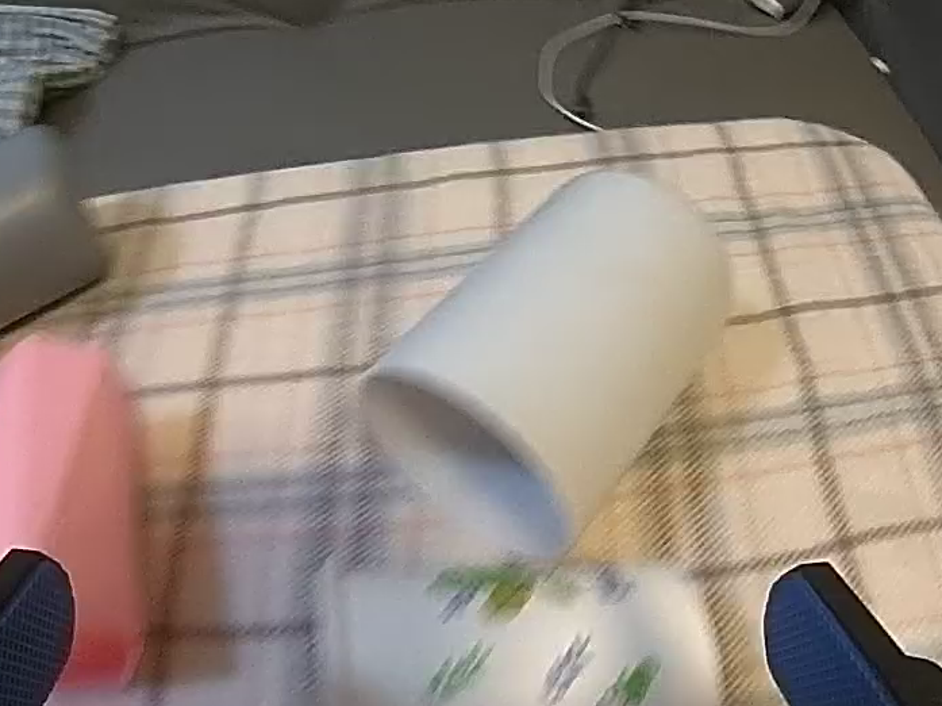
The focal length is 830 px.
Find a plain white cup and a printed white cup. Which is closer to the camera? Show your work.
Plain white cup: at (546, 346), depth: about 20.0 cm
Printed white cup: at (533, 698), depth: about 15.0 cm
Depths: 15.0 < 20.0
Closer: printed white cup
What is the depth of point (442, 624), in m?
0.159
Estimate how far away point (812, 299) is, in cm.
28.2
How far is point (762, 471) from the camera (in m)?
0.241
